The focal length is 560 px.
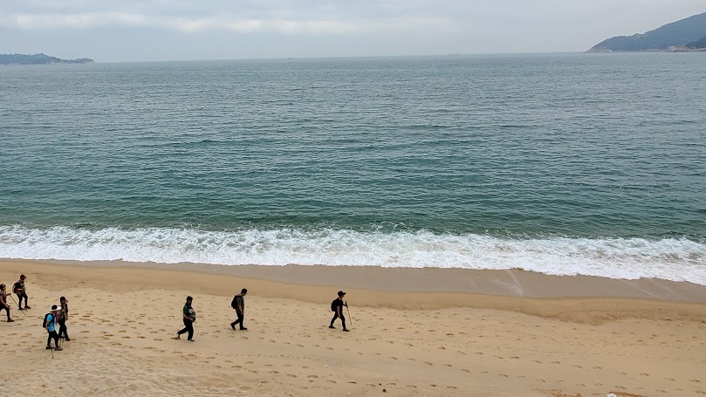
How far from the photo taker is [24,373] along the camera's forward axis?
1225 centimetres

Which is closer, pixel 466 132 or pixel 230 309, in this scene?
pixel 230 309

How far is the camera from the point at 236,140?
48.7 m

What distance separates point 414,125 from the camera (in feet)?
193

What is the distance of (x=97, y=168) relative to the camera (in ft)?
120

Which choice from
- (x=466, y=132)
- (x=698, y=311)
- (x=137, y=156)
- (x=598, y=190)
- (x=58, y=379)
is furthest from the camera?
(x=466, y=132)

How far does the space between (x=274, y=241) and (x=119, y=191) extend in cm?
1228

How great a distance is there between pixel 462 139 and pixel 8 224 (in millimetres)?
36756

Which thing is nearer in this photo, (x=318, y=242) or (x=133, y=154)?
(x=318, y=242)

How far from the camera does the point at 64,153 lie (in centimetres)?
4172

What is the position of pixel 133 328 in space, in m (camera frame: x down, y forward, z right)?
(3.87, 15.66, -6.55)

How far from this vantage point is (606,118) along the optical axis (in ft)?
213

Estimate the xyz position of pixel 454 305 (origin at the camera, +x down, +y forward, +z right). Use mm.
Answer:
(3584, 20113, 3155)

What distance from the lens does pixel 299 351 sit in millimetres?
15453

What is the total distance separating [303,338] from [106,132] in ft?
148

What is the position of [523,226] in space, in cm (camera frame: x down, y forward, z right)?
(123, 2843, 756)

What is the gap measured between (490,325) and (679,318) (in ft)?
20.9

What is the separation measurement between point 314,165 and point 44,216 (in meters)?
18.8

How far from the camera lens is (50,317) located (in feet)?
44.7

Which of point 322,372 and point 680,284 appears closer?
point 322,372

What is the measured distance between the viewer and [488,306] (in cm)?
2027

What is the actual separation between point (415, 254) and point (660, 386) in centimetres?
1019

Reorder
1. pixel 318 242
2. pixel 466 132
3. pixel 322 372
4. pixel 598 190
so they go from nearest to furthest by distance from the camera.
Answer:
pixel 322 372 → pixel 318 242 → pixel 598 190 → pixel 466 132
